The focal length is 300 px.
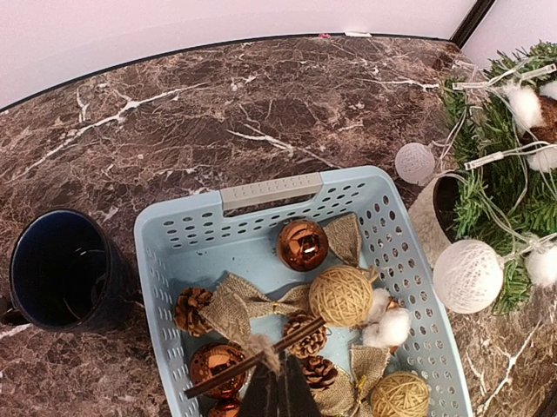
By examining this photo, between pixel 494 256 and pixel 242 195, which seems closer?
pixel 494 256

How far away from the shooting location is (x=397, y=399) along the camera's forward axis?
0.642ft

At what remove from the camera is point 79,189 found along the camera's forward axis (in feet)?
0.913

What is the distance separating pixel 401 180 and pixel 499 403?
1.076 feet

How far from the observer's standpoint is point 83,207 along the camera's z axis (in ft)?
0.892

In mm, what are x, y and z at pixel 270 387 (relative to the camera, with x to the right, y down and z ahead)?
(0, 48, 71)

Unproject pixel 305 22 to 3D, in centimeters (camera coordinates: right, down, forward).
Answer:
(6.1, -33.5, 46.0)

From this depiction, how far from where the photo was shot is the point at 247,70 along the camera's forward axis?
38.8 cm

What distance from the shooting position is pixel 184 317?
0.723 ft

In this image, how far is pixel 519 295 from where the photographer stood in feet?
0.548

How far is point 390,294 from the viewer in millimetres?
258

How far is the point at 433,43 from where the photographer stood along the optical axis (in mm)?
550

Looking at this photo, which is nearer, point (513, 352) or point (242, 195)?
point (242, 195)

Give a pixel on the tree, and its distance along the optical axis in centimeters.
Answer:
[500,156], 16.1 centimeters

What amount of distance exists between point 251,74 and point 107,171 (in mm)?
231

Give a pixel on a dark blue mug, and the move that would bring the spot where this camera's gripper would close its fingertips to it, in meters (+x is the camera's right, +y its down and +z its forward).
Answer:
(62, 269), offset (-0.193, 0.001, 0.131)

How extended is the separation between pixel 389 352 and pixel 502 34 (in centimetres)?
79.2

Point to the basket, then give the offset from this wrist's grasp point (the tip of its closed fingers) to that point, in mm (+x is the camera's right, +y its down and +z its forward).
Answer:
[270,190], offset (-3, -68, 126)

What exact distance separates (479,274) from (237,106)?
0.317 meters

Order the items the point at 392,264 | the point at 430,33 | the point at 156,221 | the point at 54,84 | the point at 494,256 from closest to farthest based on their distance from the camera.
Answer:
the point at 494,256, the point at 156,221, the point at 392,264, the point at 54,84, the point at 430,33
